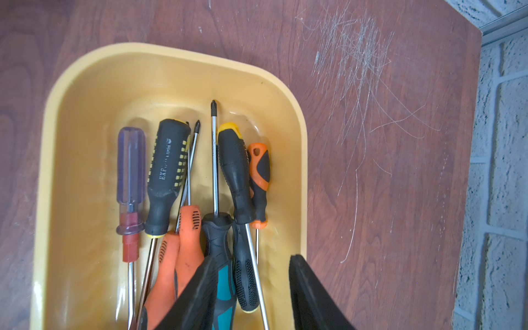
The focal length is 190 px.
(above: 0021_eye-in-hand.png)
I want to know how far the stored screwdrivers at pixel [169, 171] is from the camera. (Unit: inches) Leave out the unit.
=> 5.8
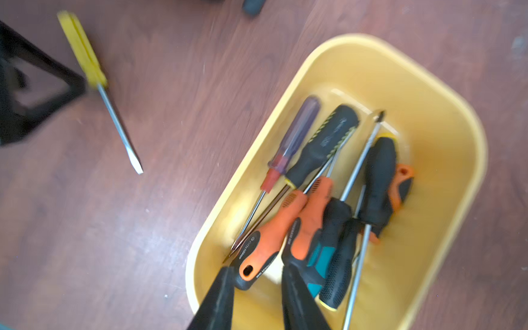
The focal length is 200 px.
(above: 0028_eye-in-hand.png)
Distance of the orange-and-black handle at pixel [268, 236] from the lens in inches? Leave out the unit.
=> 7.4
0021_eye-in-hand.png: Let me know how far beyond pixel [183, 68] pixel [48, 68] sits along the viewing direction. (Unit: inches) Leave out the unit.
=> 0.8
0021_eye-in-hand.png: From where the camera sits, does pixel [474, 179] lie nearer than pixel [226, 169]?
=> No.
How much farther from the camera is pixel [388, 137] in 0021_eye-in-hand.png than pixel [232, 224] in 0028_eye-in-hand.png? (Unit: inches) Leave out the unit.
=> 2.6
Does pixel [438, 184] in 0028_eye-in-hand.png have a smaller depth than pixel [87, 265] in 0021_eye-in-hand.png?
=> No.
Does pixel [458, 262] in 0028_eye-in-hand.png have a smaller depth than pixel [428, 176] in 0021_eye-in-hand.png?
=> Yes.
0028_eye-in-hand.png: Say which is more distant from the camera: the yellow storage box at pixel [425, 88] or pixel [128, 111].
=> pixel [128, 111]
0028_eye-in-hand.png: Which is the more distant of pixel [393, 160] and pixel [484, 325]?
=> pixel [484, 325]
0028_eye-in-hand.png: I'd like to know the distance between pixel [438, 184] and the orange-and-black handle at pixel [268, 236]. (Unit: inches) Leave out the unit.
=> 6.4
